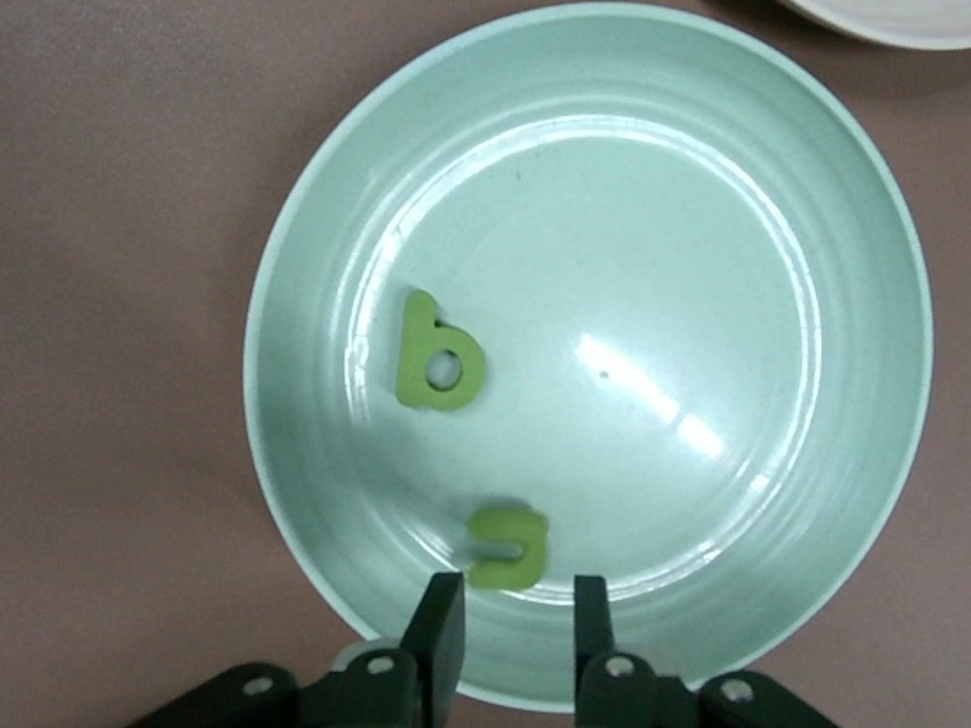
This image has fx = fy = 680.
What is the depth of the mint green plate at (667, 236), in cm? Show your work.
Actual size ≈ 19.5 cm
Edges: (248, 423), (926, 281)
Size in pixels = √((926 - 248)² + (423 - 281)²) = 693 px
Distance from the camera = focal length · actual size / size in pixels = 680 · 19.5 / 693 = 19.1 cm
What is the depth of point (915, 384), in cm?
21.0
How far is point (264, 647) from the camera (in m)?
0.204
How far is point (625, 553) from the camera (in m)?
0.220
